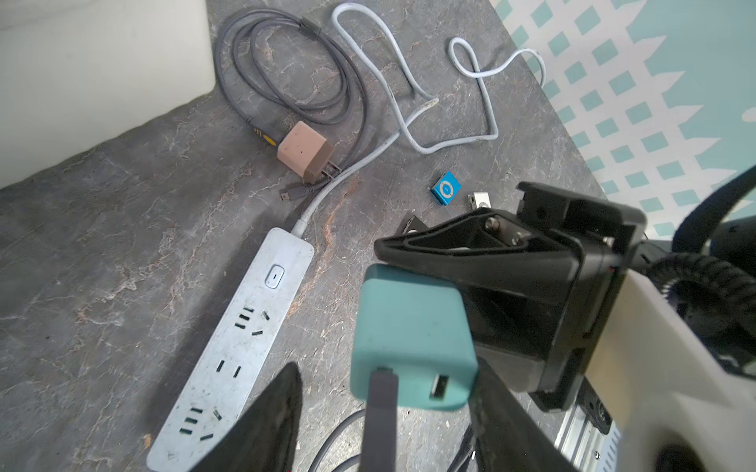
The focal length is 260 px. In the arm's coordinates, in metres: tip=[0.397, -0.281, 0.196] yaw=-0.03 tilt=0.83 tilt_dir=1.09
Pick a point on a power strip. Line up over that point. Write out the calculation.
Power strip: at (208, 407)
Where the gripper would land: (382, 377)
Gap right in the picture ~ -0.067 m
Gap up in the picture ~ -0.045 m
Picture right, in the arm's axes = (cos(yaw), sin(yaw)) = (cos(-0.03), sin(-0.03)) = (1.000, -0.030)
Picture up, in the arm's axes = (-sin(yaw), cos(yaw)) = (0.030, 1.000)
Move = gap right * picture right + gap up * picture up = -0.067 * (1.000, -0.030) + (-0.045) * (0.030, 1.000) = (-0.068, -0.043) m
New position = tip + move = (0.397, -0.281) + (-0.068, -0.043) = (0.329, -0.324) m
Distance to move = sqrt((-0.068)**2 + (-0.043)**2) = 0.080 m
Lined up to begin with (within 0.02 m)? 0.080 >= 0.02, so no
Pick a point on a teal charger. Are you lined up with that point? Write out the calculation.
Teal charger: at (413, 336)
Where the gripper would land: (382, 377)
Gap right in the picture ~ 0.005 m
Gap up in the picture ~ 0.014 m
Picture right, in the arm's axes = (cos(yaw), sin(yaw)) = (cos(-0.03), sin(-0.03)) = (1.000, -0.030)
Picture up, in the arm's axes = (-sin(yaw), cos(yaw)) = (0.030, 1.000)
Move = gap right * picture right + gap up * picture up = 0.005 * (1.000, -0.030) + 0.014 * (0.030, 1.000) = (0.005, 0.014) m
New position = tip + move = (0.397, -0.281) + (0.005, 0.014) = (0.402, -0.267) m
Distance to move = sqrt(0.005**2 + 0.014**2) = 0.015 m
Lined up (within 0.02 m)? 0.015 < 0.02, so yes
